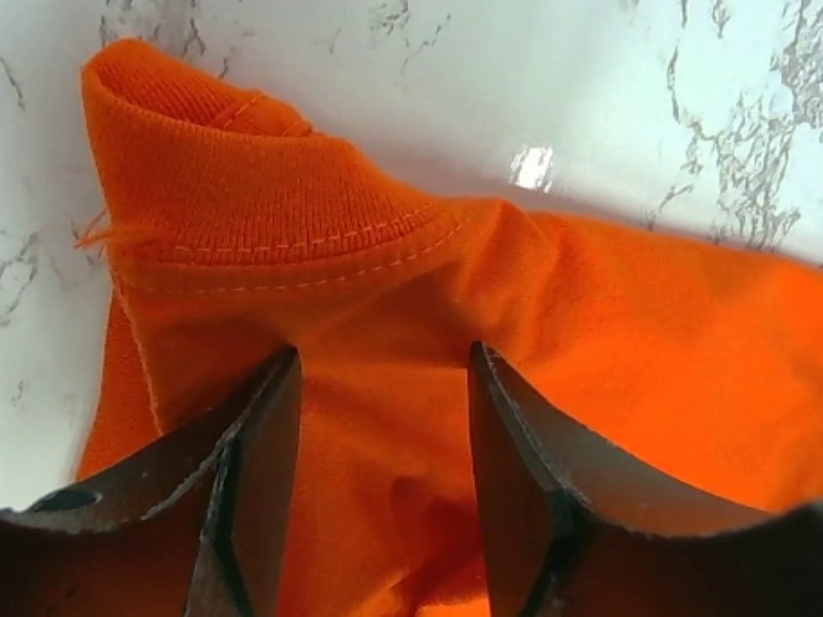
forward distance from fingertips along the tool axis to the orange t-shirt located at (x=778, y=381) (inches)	1.1
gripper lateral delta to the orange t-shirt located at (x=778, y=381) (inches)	right 4.7
